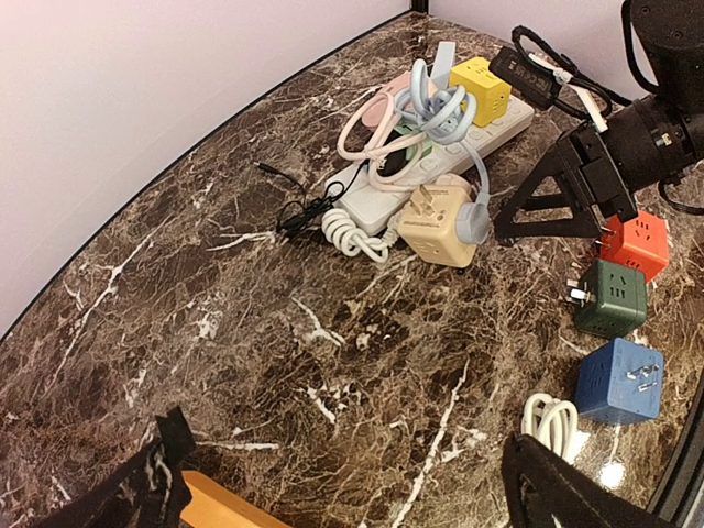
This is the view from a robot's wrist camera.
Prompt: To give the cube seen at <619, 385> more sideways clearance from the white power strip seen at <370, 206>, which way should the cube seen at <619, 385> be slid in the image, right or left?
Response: right

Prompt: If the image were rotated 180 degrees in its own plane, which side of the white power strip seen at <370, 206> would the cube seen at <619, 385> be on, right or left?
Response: left

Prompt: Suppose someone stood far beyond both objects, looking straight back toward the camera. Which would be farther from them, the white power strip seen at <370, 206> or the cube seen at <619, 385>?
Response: the cube

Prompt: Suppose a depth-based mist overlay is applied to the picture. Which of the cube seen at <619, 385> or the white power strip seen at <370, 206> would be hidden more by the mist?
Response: the white power strip

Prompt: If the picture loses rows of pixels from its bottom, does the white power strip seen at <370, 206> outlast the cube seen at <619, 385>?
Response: yes

